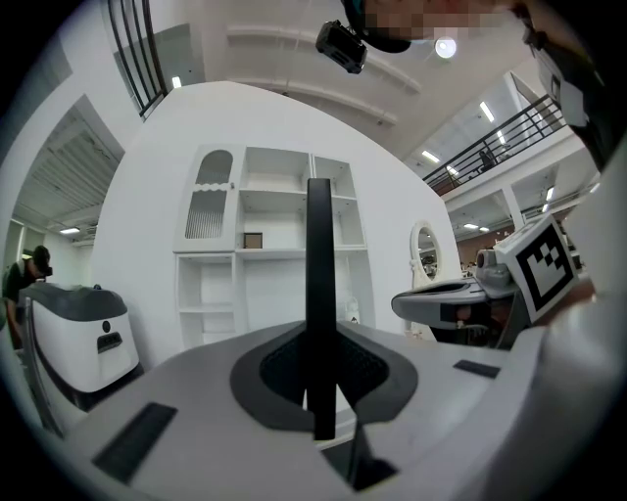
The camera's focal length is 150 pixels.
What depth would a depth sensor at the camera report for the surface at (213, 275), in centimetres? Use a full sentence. The camera is separated from the surface at (213, 275) by 75.7 cm.
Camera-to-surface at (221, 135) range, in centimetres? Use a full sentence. The surface at (221, 135) lies at roughly 92.7 cm from the camera.
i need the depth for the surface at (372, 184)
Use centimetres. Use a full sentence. The estimated depth of the surface at (372, 184) from the camera is 127.7 cm.
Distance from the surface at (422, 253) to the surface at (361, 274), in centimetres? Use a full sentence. The distance of the surface at (361, 274) from the surface at (422, 253) is about 107.2 cm.
